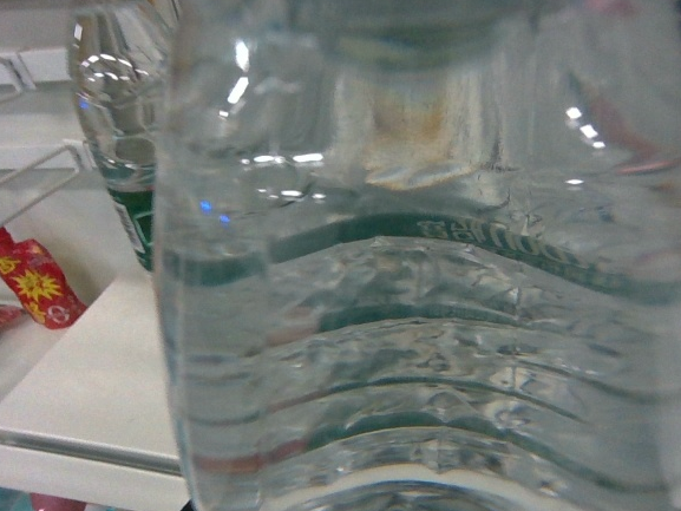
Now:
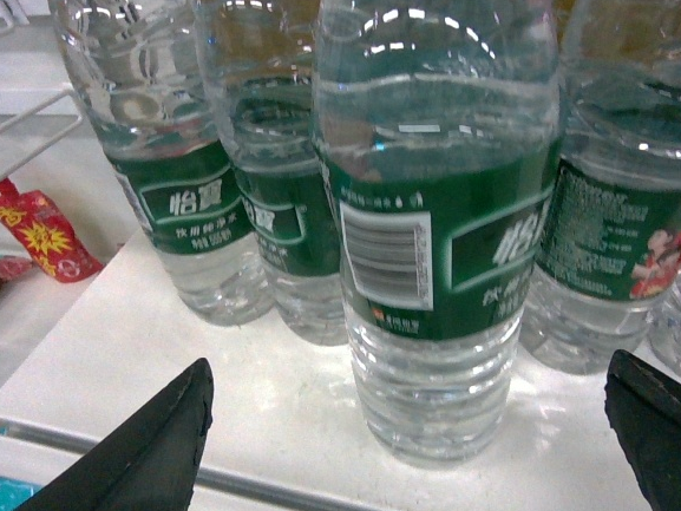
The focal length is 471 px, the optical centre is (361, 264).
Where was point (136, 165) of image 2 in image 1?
[132, 196]
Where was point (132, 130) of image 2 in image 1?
[131, 168]
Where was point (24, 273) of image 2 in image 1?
[13, 320]
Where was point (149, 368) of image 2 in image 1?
[138, 381]
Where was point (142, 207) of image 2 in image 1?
[136, 232]
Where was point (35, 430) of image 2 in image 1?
[32, 439]
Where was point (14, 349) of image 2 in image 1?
[0, 394]
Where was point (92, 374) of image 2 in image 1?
[85, 389]
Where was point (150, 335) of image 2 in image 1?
[139, 354]
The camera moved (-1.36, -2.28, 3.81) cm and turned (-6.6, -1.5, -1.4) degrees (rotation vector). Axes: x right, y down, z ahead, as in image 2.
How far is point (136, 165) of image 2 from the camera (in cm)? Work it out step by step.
Same point in image 1: (132, 196)
Lens distortion: small
Without the rotation = (132, 196) rotated by (6.6, 1.5, 1.4) degrees = (144, 135)
Parallax in y = 135 - 165 = -30 px
Pixels from centre = 135 - 264 = -129 px
Depth = (focal length × move down - pixels from centre × move ahead) / parallax = (471 × (-2.28) - (-129) × 3.81) / (-30) = (-1073.88 - (-491.49)) / (-30) = -582.39 / (-30) = 19.4 cm
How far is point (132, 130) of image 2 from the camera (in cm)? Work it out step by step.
Same point in image 1: (131, 168)
Lens distortion: small
Without the rotation = (131, 168) rotated by (6.6, 1.5, 1.4) degrees = (142, 106)
Parallax in y = 106 - 130 = -24 px
Pixels from centre = 106 - 264 = -158 px
Depth = (focal length × move down - pixels from centre × move ahead) / parallax = (471 × (-2.28) - (-158) × 3.81) / (-24) = (-1073.88 - (-601.98)) / (-24) = -471.9 / (-24) = 19.7 cm
